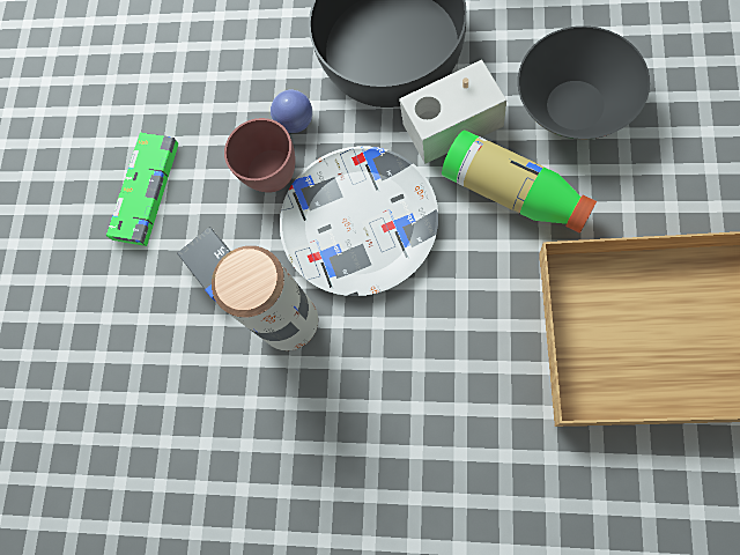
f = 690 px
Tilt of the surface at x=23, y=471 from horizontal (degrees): 0
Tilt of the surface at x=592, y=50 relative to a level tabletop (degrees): 54
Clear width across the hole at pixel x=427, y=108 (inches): 0.9
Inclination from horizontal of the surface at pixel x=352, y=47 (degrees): 0
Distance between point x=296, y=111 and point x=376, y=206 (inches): 4.5
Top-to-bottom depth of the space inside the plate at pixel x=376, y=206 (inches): 0.3
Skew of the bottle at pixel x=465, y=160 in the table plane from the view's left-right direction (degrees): 31
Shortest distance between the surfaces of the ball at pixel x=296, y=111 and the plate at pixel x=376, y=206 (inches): 1.3
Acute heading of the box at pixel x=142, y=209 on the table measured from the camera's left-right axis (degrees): 78
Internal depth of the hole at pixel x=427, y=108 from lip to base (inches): 1.0
